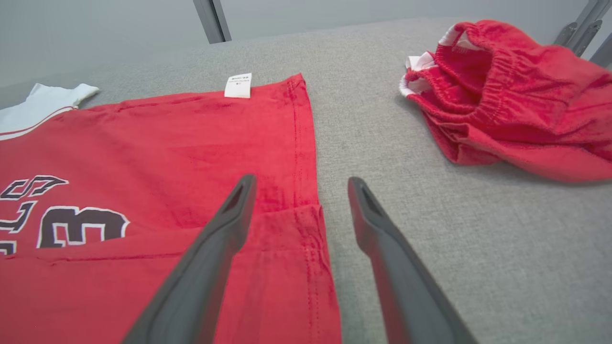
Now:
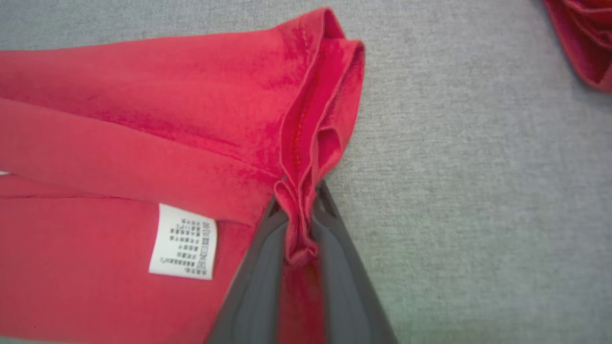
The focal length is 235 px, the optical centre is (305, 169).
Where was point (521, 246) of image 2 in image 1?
[425, 264]
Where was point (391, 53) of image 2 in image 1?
[334, 155]
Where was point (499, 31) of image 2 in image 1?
[397, 137]
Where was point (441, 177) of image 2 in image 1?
hidden
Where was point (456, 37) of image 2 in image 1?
[371, 143]
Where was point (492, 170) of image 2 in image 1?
[400, 217]
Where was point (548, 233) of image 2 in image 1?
[442, 254]
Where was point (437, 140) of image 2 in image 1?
hidden
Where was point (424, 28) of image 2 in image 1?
[352, 140]
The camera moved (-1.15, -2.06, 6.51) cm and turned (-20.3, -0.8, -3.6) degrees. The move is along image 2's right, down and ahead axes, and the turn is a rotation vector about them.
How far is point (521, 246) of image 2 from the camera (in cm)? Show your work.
Same point in image 1: (425, 264)
Lens distortion: too large to triangulate
Depth ~ 8.9 cm
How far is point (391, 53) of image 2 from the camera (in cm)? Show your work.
Same point in image 1: (334, 155)
Lens distortion: small
With the camera's turn undone = (334, 155) rotated by (20.3, 0.8, 3.6) degrees = (344, 68)
Parallax in x = 344 - 391 = -47 px
Pixels from centre = 344 - 305 = 39 px
Depth = (focal length * move right - pixels from centre * move ahead) / parallax = (235 * (-1.15) - 39 * 6.51) / (-47) = (-270.25 - 253.89) / (-47) = -524.14 / (-47) = 11.2 cm
